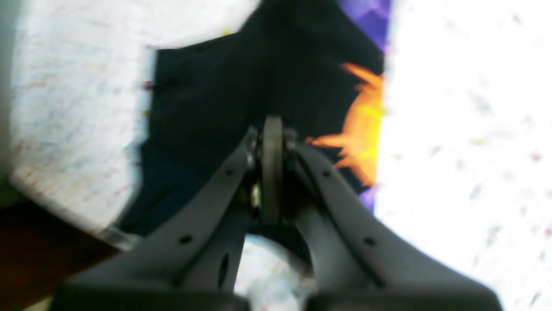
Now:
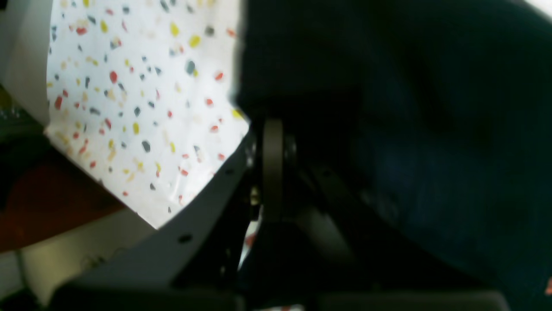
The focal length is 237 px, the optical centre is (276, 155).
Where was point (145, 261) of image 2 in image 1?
on the gripper
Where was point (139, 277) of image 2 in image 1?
on the gripper
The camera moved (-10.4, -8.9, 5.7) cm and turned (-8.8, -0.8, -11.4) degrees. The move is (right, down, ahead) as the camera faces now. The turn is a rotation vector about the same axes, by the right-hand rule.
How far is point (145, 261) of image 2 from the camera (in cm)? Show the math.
Same point in image 1: it moves with the camera, so can't triangulate
Depth by eye ≈ 5.0 cm
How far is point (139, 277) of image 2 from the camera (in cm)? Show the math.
Same point in image 1: it moves with the camera, so can't triangulate
Depth by eye ≈ 4.5 cm
